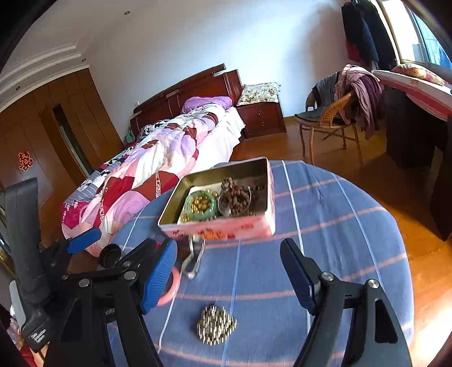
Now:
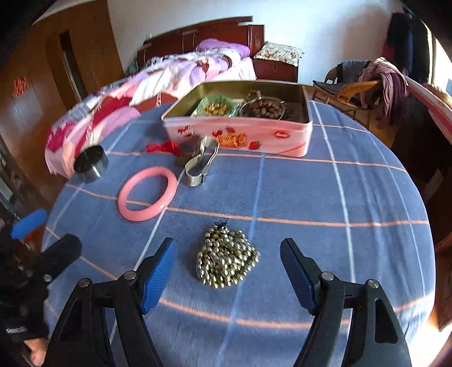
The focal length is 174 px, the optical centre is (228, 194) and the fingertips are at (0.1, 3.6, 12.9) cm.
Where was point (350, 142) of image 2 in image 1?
[317, 202]
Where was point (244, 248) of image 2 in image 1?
[226, 320]
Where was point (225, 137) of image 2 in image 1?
[208, 234]
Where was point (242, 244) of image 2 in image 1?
[224, 318]
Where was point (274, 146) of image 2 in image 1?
[245, 234]
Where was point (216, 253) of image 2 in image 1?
[208, 325]
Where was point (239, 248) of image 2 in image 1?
[223, 321]
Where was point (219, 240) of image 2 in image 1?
[210, 317]
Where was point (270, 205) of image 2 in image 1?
[244, 285]
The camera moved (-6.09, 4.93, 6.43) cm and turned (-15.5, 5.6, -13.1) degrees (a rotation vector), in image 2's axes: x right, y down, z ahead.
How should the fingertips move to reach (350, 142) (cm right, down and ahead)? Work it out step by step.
Match in image 1: (317, 202)
Lens distortion: too large to triangulate
Depth: about 20.3 cm
Right of the camera: about 18.2 cm
Down from the camera: about -7.8 cm
Offset = (right, down, depth) - fingertips = (18.2, -7.8, 20.3) - (0.1, 3.6, 12.9) = (18.1, -11.4, 7.4) cm
Between the fingers? no
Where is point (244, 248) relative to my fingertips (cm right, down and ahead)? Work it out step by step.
Match in image 1: (226, 320)
Lens distortion: too large to triangulate
Depth: about 13.1 cm
Right of the camera: about 1.3 cm
Down from the camera: about 4.2 cm
Offset = (right, down, depth) - fingertips = (1.3, 4.2, 13.1) - (0.1, 3.6, 12.9) = (1.2, 0.6, 0.2) cm
Between the fingers? yes
